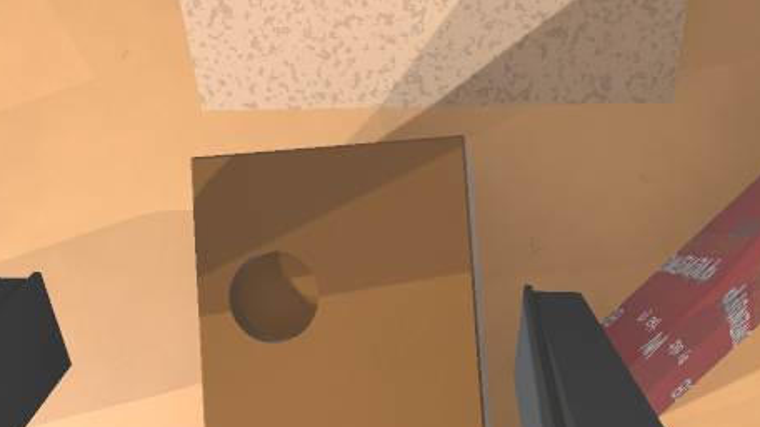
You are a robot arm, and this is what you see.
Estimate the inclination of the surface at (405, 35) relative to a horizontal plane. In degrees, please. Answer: 28
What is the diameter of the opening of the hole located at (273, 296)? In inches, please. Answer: 0.6
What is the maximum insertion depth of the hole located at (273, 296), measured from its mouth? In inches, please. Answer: 0.2
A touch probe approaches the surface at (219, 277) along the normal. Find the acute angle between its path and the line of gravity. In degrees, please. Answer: 0
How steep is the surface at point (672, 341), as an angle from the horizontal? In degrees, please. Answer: 57
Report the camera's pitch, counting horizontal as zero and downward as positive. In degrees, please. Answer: 80
